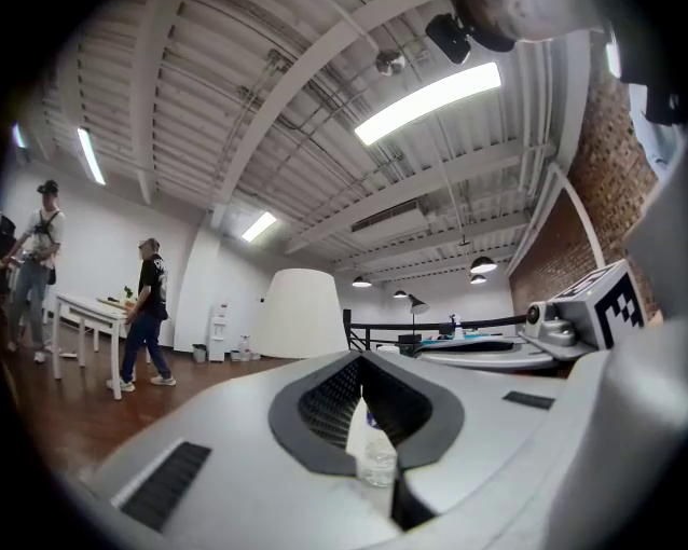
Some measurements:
- the spot at pixel 231,232 distance from viewpoint (m): 3.2
- the spot at pixel 277,151 vs the spot at pixel 215,230 nearer: spot at pixel 277,151
- straight-line distance the spot at pixel 231,232 to the spot at pixel 238,276 (m): 1.0
- the spot at pixel 238,276 depth (m): 3.2
- the spot at pixel 471,229 observed depth (m): 2.8
- depth at the spot at pixel 217,374 (m): 1.9
- the spot at pixel 237,331 range from camera (m): 3.0
- distance from the spot at pixel 277,151 to the spot at pixel 237,331 (m): 3.4
